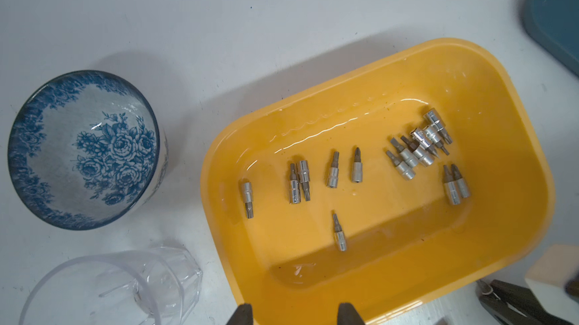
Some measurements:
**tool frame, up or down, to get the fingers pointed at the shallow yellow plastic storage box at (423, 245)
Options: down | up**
down

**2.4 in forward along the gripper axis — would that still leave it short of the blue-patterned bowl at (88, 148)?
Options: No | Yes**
Yes

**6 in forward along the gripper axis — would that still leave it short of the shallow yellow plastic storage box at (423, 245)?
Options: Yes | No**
No

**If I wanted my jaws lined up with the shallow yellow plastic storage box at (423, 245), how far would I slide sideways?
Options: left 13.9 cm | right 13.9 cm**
right 13.9 cm

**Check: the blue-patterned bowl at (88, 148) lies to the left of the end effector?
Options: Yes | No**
Yes

